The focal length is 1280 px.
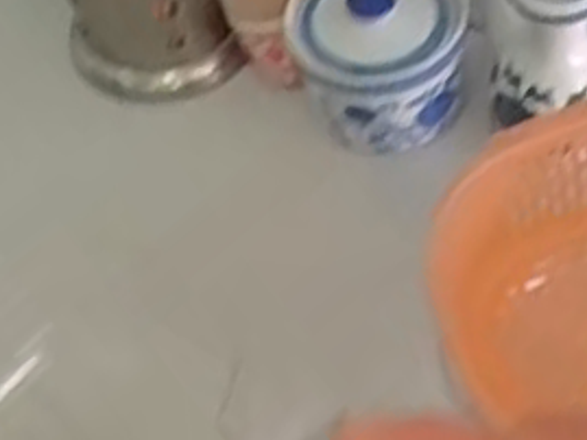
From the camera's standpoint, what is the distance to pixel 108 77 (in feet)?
2.577

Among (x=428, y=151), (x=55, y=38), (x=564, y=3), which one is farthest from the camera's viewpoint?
(x=55, y=38)

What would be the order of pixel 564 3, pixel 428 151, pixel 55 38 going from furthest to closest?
1. pixel 55 38
2. pixel 428 151
3. pixel 564 3

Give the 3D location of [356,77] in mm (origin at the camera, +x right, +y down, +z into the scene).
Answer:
(33, -74, 665)

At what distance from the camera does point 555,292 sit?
1.925 ft

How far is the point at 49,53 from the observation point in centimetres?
80.2

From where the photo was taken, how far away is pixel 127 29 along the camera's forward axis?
28.98 inches

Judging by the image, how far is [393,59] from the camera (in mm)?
656

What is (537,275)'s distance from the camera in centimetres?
59.3

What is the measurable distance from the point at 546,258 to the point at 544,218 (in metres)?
0.018

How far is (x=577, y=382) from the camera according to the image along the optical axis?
22.45 inches

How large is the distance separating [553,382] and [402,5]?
0.218m

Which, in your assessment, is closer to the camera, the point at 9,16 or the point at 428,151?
the point at 428,151

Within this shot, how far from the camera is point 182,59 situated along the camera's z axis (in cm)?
76.0

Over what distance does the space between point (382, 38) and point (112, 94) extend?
192mm

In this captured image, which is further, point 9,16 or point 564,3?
point 9,16

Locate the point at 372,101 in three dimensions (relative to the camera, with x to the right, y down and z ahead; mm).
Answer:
(41, -62, 667)

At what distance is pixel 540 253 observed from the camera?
59.4cm

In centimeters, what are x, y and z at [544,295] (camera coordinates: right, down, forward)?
(11.7, 3.5, 58.8)

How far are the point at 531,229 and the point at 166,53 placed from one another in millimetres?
263

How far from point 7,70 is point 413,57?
279mm

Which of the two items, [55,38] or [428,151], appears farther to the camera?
[55,38]

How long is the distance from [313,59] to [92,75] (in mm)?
169
